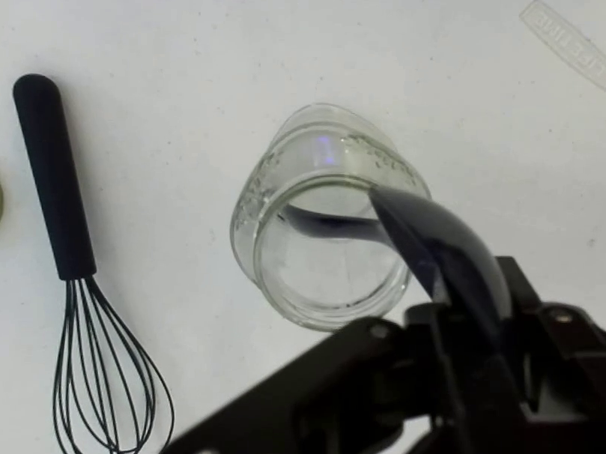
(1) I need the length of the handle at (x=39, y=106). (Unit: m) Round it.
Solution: Maybe 0.12 m.
